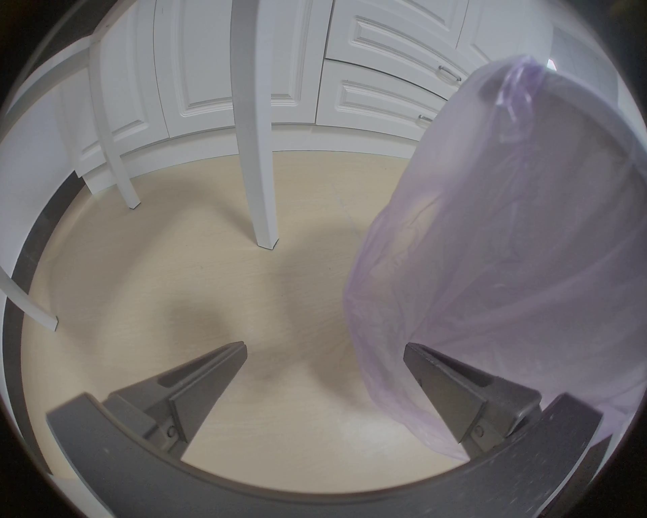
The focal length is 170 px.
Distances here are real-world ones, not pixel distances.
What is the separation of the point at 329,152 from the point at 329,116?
4.47 inches

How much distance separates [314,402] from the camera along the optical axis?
0.150 metres

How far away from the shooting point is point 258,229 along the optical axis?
0.223 m

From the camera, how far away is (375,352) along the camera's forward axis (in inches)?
7.45

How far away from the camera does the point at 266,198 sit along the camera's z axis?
0.604 ft

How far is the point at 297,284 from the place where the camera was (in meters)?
0.228

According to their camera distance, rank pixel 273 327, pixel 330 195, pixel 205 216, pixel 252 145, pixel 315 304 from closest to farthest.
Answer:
pixel 252 145
pixel 273 327
pixel 315 304
pixel 205 216
pixel 330 195

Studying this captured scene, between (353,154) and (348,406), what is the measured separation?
62.2cm

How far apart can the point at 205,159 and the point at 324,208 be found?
0.401 m

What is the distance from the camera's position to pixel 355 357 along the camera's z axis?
0.602ft

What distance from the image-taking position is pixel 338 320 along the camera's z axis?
0.680 ft

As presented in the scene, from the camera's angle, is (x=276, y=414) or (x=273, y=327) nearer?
(x=276, y=414)

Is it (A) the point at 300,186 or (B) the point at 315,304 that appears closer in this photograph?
(B) the point at 315,304

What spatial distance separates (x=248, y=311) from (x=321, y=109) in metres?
0.512

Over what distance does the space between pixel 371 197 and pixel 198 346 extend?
16.07 inches

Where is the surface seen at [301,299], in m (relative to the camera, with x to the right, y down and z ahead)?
(-0.027, 0.050, 0.216)

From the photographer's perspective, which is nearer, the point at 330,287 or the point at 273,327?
the point at 273,327

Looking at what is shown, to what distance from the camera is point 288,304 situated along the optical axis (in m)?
0.211

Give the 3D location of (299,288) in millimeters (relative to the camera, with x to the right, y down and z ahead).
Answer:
(-31, 37, 225)

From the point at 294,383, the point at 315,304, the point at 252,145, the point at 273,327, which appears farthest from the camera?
the point at 315,304

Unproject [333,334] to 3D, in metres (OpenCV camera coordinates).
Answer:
(0.012, 0.088, 0.196)

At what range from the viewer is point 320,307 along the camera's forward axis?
0.702 feet

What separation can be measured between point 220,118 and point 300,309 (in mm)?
491
